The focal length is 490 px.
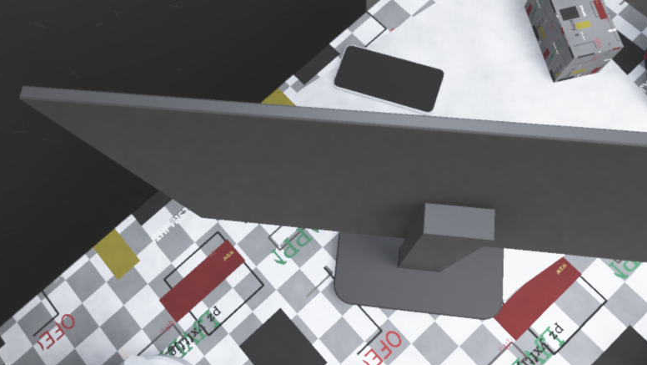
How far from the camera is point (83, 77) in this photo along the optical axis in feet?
2.844

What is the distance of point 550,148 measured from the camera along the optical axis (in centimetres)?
26.4

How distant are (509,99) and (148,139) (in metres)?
0.558

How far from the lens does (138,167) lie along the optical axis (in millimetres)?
402

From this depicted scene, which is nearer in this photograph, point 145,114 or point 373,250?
point 145,114

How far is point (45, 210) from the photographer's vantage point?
1065 mm

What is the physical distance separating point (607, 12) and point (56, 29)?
2.612ft

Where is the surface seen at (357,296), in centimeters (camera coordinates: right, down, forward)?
(4.4, 15.1, 64.9)

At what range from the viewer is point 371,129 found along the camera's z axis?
10.52 inches

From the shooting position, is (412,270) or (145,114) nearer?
(145,114)

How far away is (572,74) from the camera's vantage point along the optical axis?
707 millimetres

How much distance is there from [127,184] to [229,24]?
1.576 ft

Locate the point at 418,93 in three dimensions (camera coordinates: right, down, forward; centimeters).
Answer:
(13.8, -13.0, 72.3)

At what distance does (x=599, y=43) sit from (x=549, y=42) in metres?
0.066

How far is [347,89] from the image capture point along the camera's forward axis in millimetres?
733

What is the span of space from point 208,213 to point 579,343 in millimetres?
492

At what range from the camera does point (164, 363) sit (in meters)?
0.620

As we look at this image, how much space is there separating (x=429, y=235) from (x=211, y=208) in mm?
252

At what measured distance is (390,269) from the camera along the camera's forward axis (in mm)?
656

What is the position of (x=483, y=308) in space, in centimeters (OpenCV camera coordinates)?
(20.7, 16.2, 63.5)
